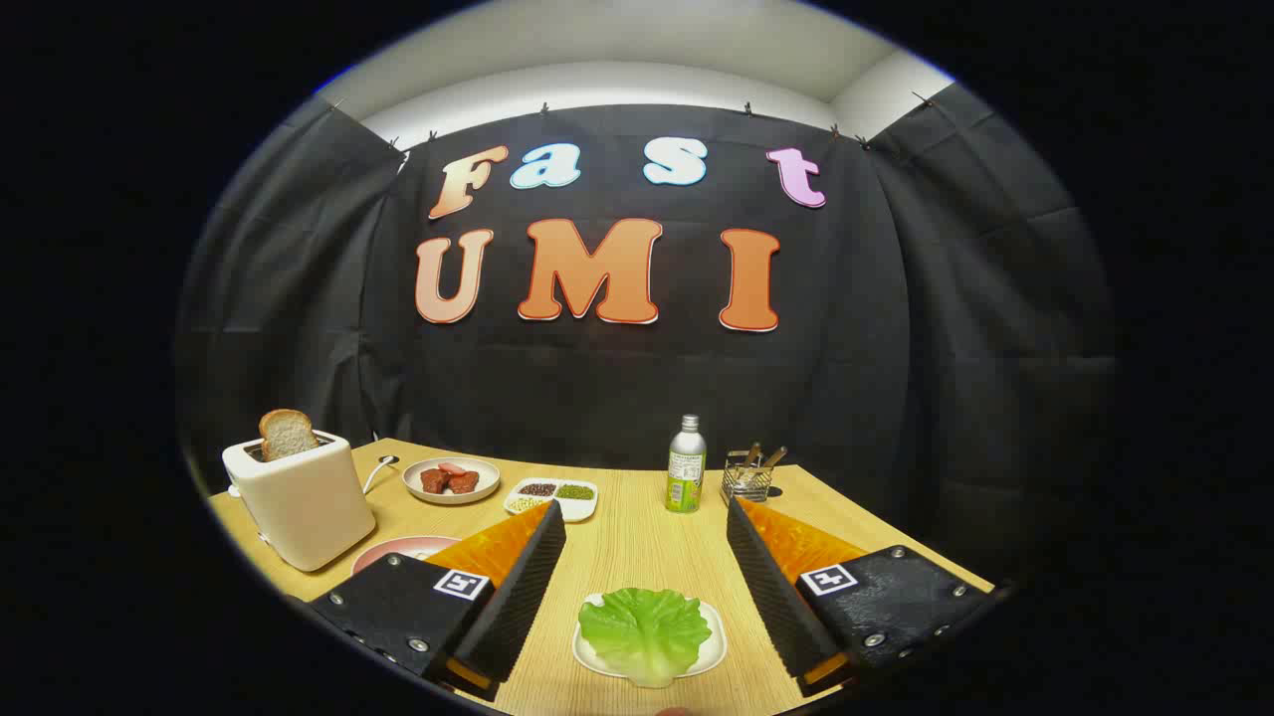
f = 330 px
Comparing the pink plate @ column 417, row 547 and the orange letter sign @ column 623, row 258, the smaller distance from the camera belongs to the pink plate.
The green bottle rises 19.1 cm from the table.
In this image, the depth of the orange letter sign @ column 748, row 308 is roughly 81.0 cm.
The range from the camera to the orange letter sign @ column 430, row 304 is 85.1 cm.
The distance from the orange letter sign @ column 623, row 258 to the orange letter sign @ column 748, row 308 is 36.1 cm.
